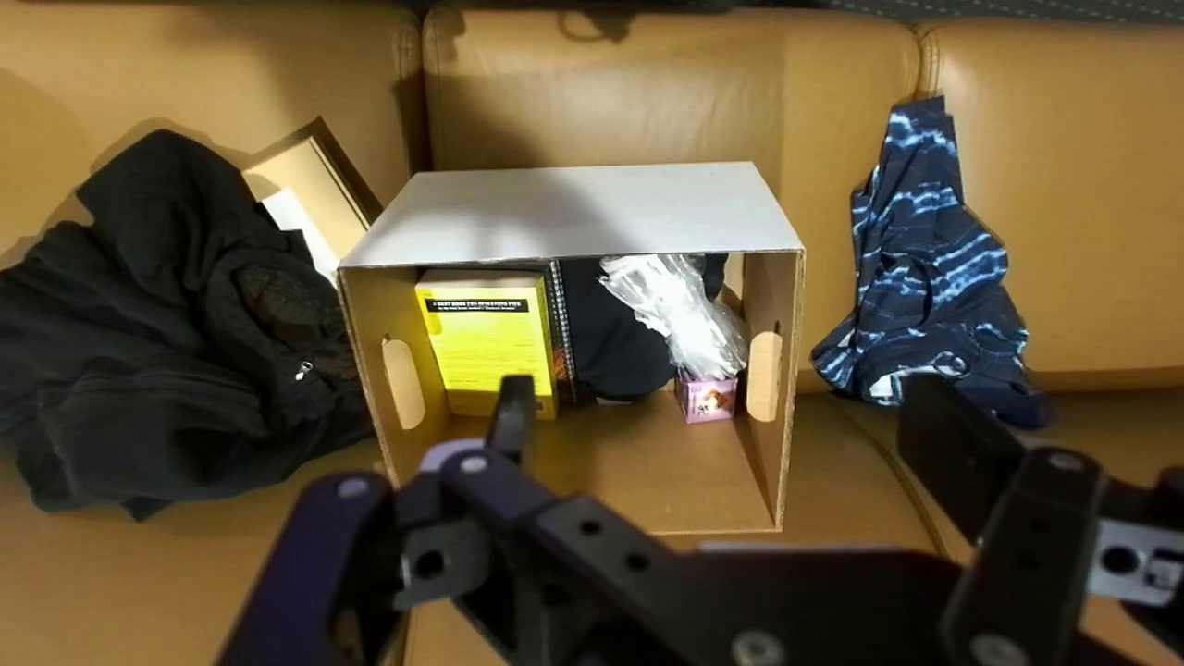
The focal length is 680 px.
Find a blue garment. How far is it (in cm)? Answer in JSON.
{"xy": [953, 296], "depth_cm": 84.1}
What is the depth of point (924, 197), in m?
0.825
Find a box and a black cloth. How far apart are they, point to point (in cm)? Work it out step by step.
Box: at (565, 213), depth ~ 66.0 cm
Black cloth: at (186, 351), depth ~ 70.3 cm
Difference across the image ~ 41.7 cm
Depth difference = 70.3 - 66.0 = 4.3 cm
Straight-line distance = sqrt(difference across the image**2 + depth difference**2) = sqrt(41.7**2 + 4.3**2) = 41.9 cm
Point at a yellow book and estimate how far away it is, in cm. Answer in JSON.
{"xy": [486, 351], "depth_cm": 80.0}
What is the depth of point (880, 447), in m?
0.872
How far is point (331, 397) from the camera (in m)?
0.786
